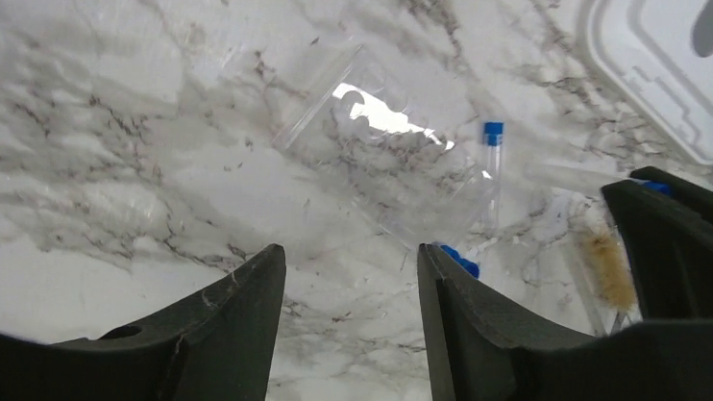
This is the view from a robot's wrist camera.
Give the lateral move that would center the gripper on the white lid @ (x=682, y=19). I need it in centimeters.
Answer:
25.9 right
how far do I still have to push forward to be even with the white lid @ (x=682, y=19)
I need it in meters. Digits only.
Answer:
0.241
